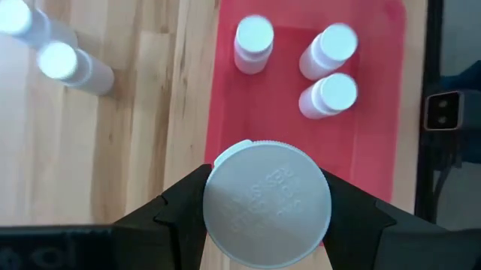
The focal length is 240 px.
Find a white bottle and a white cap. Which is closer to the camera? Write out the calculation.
White bottle: at (68, 64), depth ≈ 22.7 cm
White cap: at (267, 193), depth ≈ 8.4 cm
Comparison: 8.4 < 22.7
Answer: white cap
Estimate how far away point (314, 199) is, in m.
0.084
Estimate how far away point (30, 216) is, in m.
0.291
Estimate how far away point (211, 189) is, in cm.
8.5
